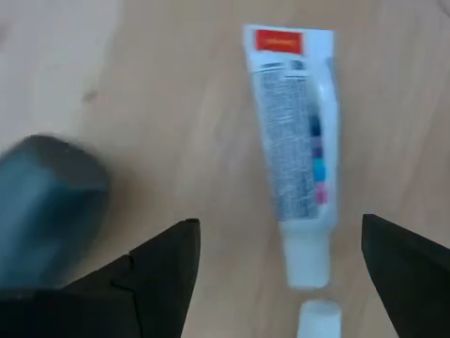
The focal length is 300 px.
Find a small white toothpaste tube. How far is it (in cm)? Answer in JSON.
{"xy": [289, 52], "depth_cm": 12.2}
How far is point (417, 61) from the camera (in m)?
0.120
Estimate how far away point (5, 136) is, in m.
0.134
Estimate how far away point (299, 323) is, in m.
0.127
